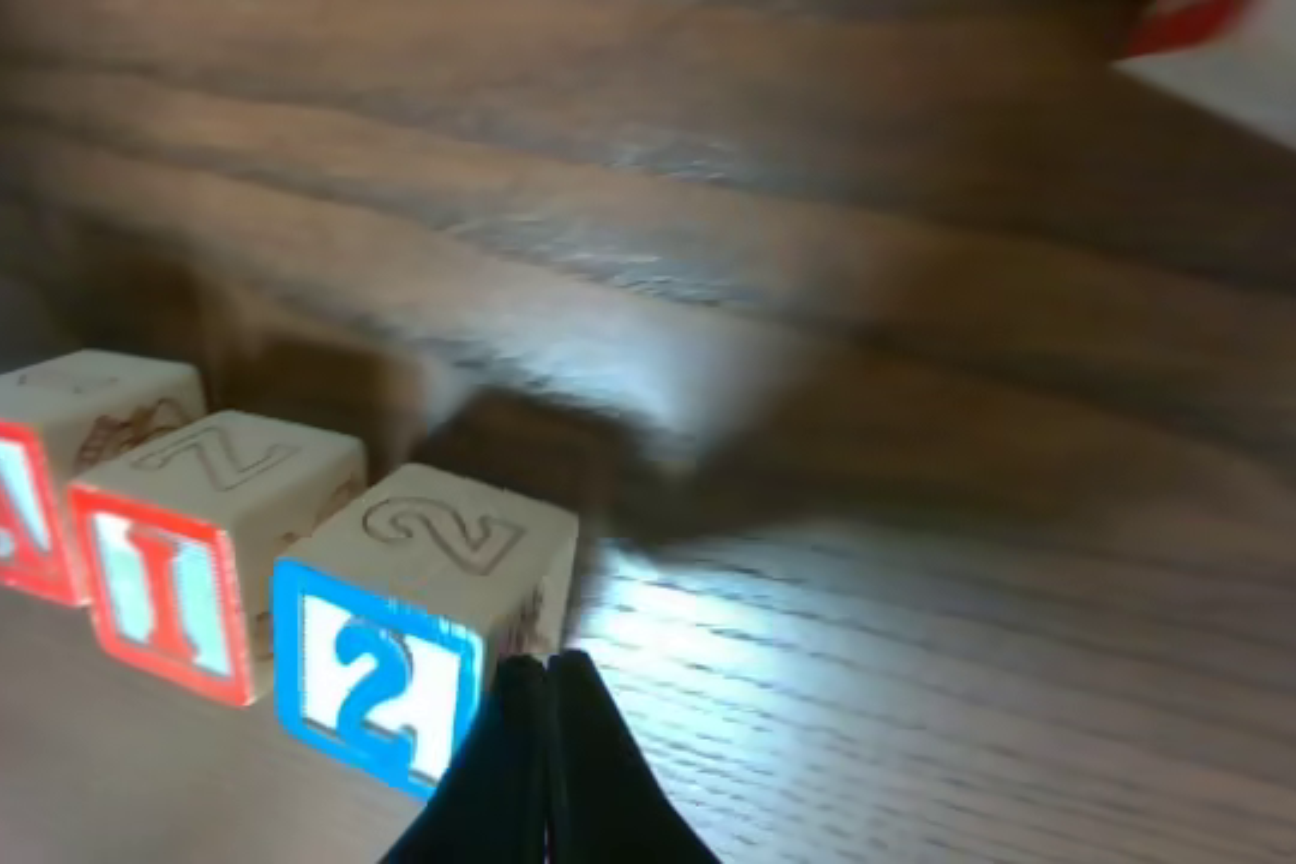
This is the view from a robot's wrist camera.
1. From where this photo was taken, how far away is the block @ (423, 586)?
I'd say 9.1 centimetres.
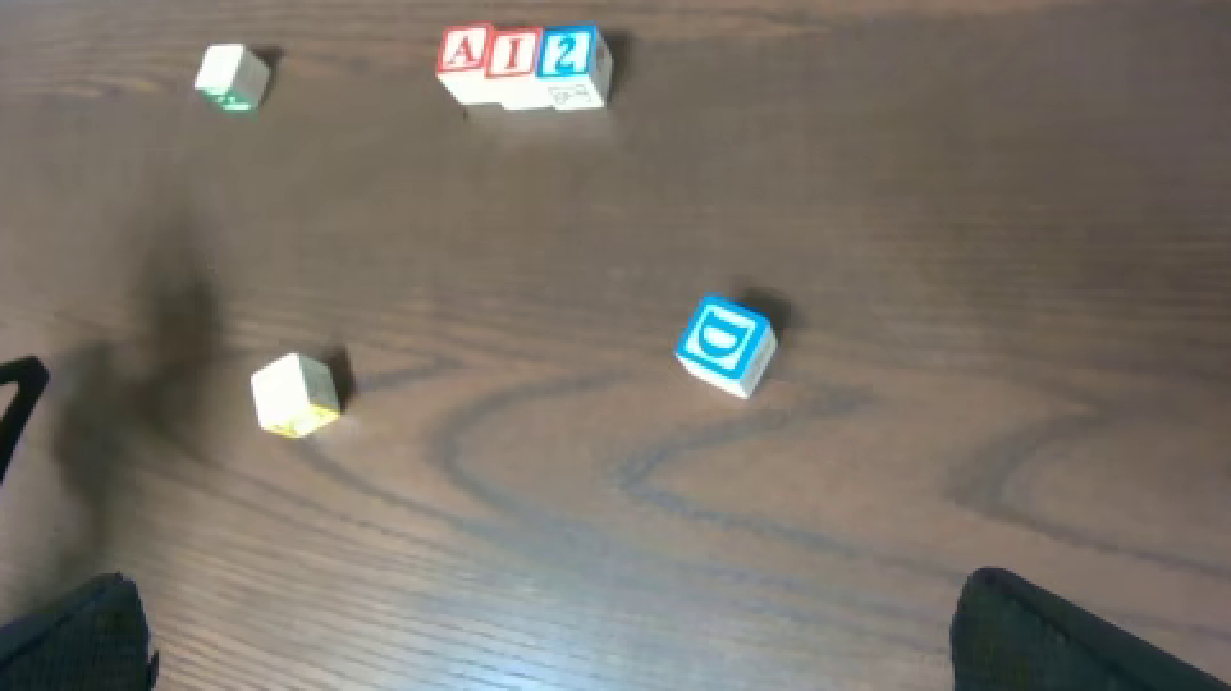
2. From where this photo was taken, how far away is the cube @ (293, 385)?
I'd say 42.0 centimetres.
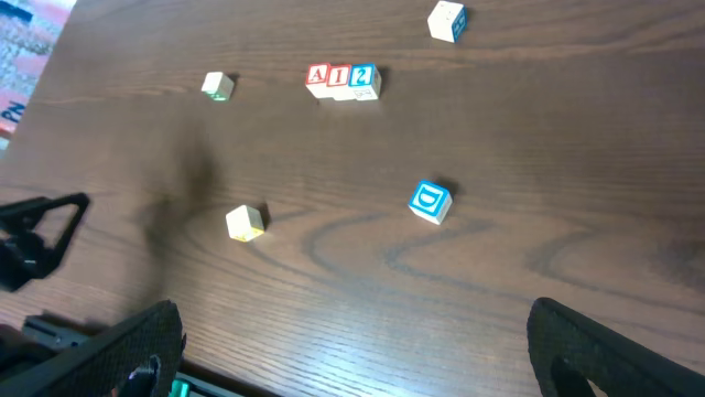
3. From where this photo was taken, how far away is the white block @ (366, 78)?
I'd say 41.2 centimetres.
